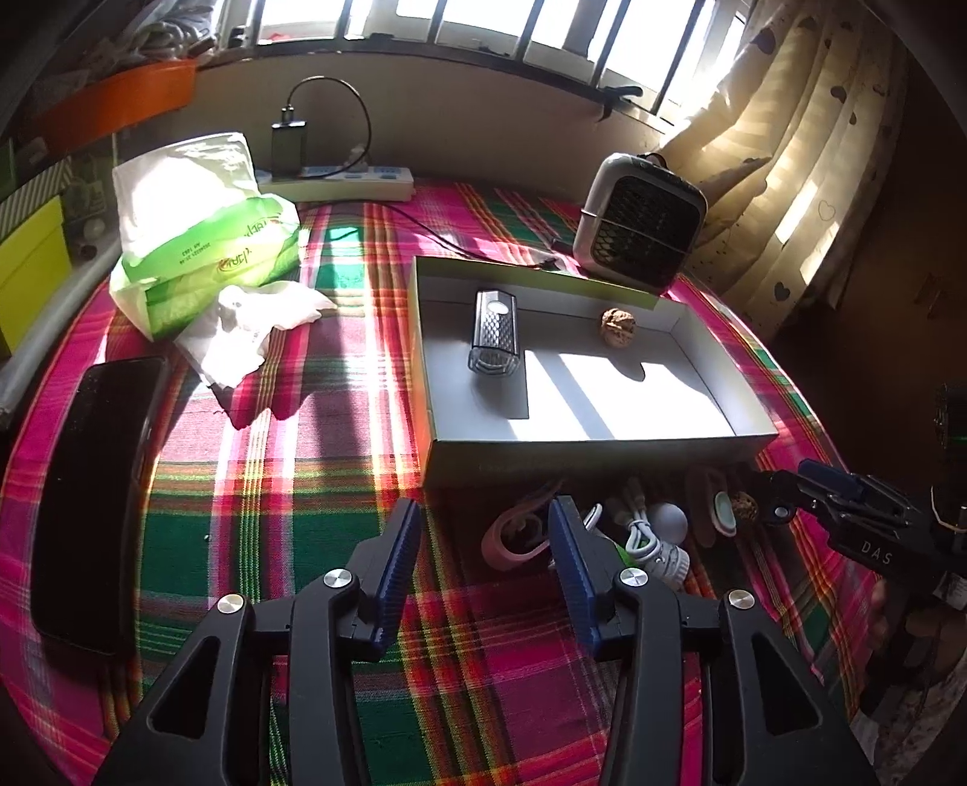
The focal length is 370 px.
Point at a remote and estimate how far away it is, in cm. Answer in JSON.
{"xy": [494, 331], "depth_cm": 20.4}
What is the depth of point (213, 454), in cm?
14.0
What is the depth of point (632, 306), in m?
0.279
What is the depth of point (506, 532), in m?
0.143
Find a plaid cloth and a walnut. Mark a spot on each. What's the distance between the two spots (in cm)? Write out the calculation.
Plaid cloth: pixel (242, 484), depth ≈ 13.6 cm
Walnut: pixel (618, 319), depth ≈ 24.9 cm
Offset across the image ≈ 22.4 cm
Depth offset = 24.9 − 13.6 = 11.3 cm
Distance = √(offset across the image² + depth offset²) = √(22.4² + 11.3²) = 25.1 cm
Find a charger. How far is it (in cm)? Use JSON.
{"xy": [640, 531], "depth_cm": 14.1}
